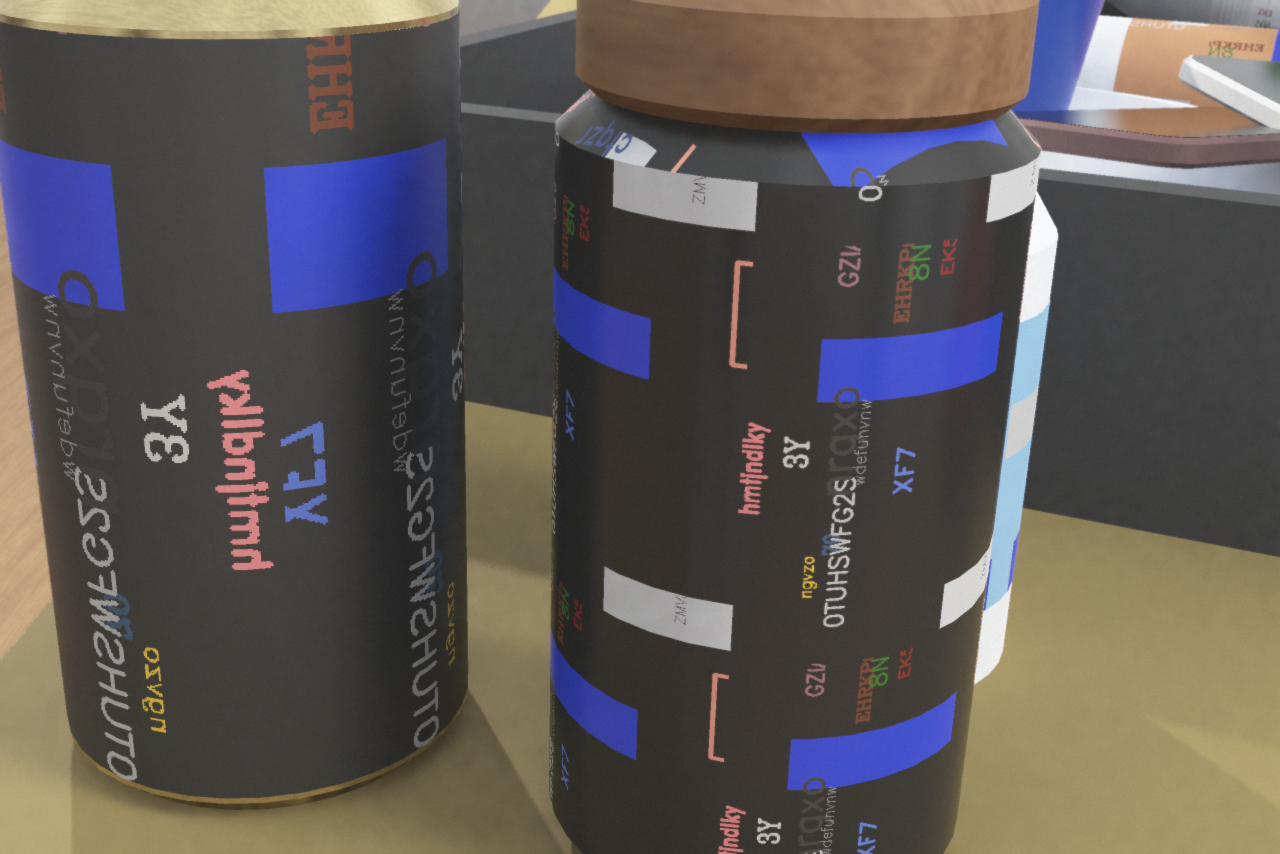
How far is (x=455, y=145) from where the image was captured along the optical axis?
227mm

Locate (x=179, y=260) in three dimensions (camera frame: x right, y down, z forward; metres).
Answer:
(-0.060, -0.022, 0.203)

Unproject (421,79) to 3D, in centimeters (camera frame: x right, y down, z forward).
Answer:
(-3.0, -4.7, 21.2)

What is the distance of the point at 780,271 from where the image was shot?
177mm

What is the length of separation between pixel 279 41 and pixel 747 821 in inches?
4.61

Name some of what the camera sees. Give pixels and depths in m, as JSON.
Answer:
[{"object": "phone", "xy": [1156, 136], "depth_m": 0.409}]

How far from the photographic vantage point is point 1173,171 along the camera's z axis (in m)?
0.569

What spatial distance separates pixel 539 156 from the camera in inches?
14.67

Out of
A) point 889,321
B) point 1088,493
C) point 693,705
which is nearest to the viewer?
point 889,321

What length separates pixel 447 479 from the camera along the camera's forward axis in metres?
0.240

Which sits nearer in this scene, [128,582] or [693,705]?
[693,705]

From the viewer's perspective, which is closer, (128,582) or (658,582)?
(658,582)

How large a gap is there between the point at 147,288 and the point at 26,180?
2.3 cm

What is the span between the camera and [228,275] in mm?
204

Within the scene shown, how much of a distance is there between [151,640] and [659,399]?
0.089 m

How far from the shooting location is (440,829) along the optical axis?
23.7cm

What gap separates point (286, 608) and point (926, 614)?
0.091 metres

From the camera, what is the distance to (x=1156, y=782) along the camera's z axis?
0.254m
